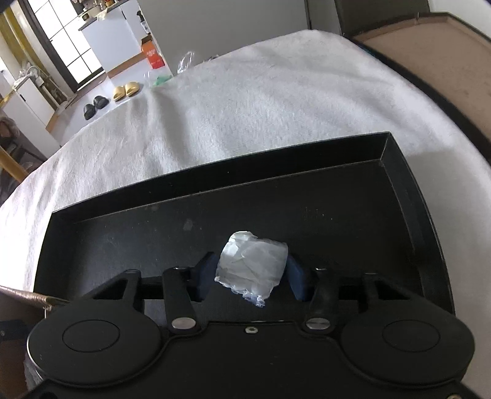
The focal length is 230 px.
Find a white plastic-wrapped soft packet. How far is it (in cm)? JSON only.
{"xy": [252, 265], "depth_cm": 11.9}
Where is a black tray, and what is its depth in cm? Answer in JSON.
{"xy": [408, 196], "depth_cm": 13.8}
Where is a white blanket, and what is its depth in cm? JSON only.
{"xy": [245, 107], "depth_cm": 25.7}
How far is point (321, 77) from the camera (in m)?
0.250
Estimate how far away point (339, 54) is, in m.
0.272
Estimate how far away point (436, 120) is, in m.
0.175
